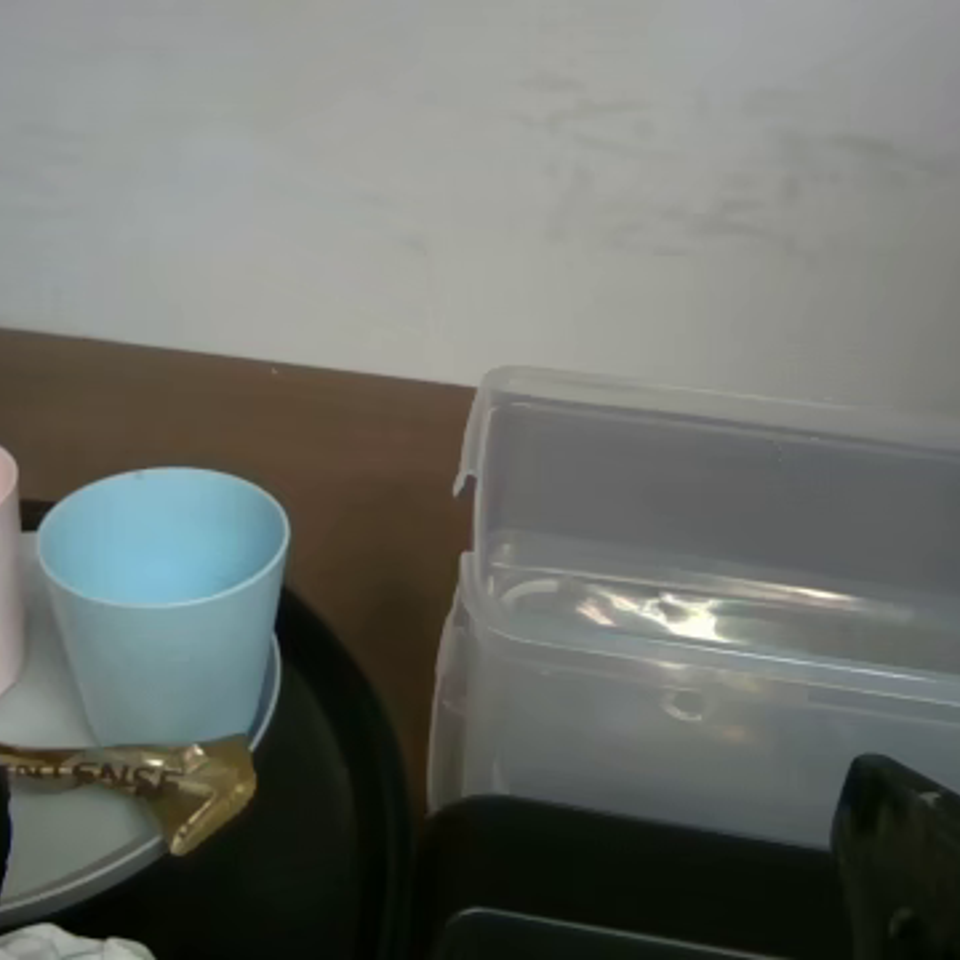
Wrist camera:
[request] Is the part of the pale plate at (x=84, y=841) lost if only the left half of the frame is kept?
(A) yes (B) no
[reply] (B)
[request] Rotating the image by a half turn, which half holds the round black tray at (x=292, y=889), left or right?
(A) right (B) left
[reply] (A)
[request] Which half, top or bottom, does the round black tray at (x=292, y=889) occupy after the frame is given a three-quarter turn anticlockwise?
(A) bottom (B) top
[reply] (B)
